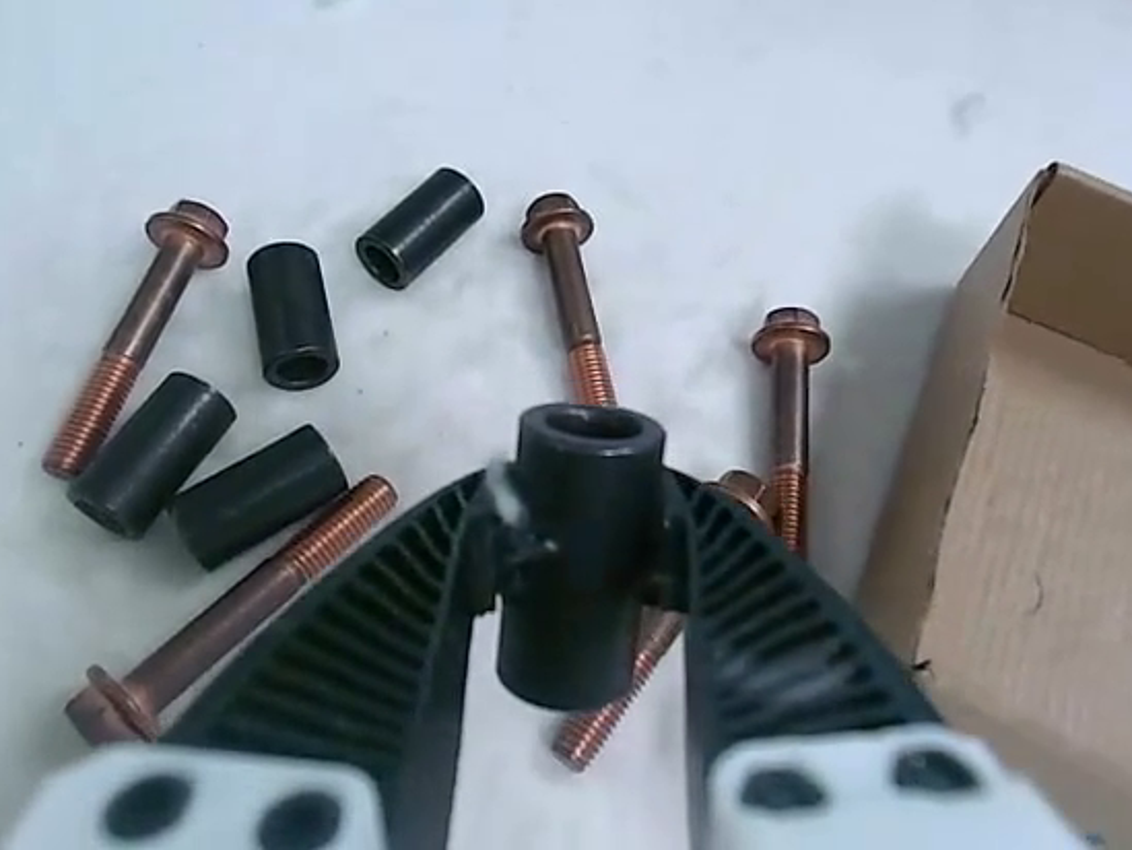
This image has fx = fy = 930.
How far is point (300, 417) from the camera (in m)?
0.231
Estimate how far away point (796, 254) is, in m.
0.288
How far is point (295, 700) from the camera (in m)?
0.087
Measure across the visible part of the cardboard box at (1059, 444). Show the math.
Physical span ~ 14.8 cm
Edge pixels: (1059, 168), (1059, 801)
Span in the image = 801 - 168 = 633 px
